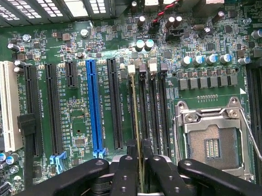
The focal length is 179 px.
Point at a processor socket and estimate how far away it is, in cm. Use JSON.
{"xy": [211, 142], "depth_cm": 18.4}
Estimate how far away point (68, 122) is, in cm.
18.3
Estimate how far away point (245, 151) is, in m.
0.184
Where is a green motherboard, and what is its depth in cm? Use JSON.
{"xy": [79, 117], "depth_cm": 18.3}
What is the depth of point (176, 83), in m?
0.185
